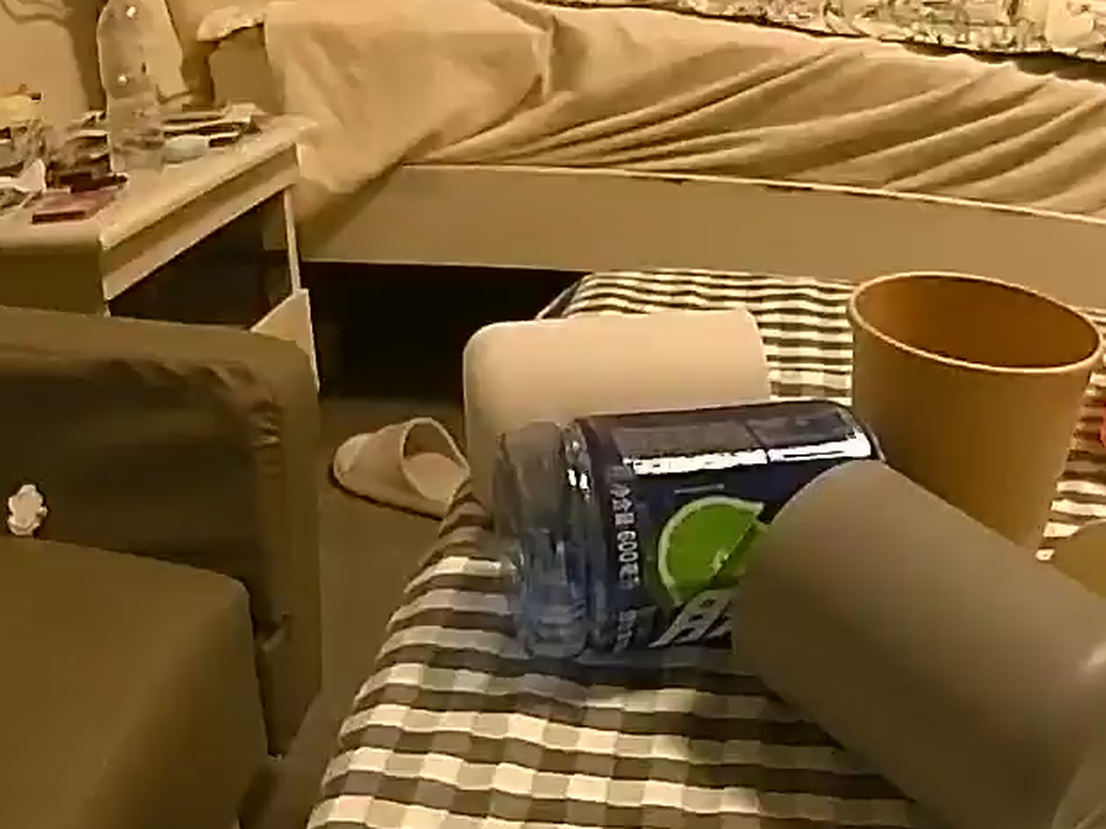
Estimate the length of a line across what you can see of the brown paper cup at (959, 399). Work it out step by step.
Real size ≈ 7.5 cm
Edges: (851, 364), (1073, 436)
Size in the image = √((1073 − 851)² + (436 − 364)²) = 233 px
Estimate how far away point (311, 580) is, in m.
0.80
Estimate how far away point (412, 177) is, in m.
1.32
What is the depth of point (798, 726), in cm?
30.9
